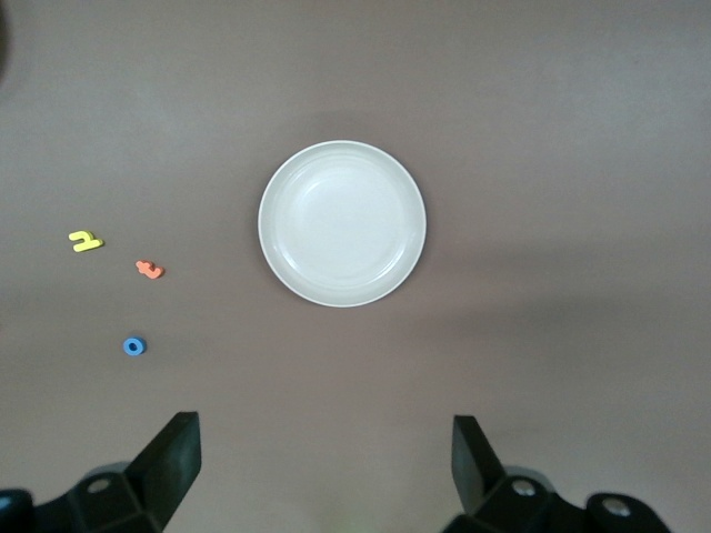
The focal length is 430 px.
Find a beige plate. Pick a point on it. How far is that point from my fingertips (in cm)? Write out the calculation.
Where the fingertips would meet: at (329, 424), depth ≈ 16.4 cm
Beige plate: at (341, 223), depth ≈ 52.9 cm
Ahead = object depth - fingertip depth = 52.9 - 16.4 = 36.5 cm
Right of the fingertips ≈ -1.0 cm
Down from the fingertips ≈ -11.4 cm
Straight-line distance = sqrt(ahead^2 + right^2 + down^2) = sqrt(36.5^2 + (-1.0)^2 + (-11.4)^2) = 38.3 cm
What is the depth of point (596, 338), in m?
0.56
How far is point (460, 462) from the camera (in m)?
0.14
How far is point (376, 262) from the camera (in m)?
0.54
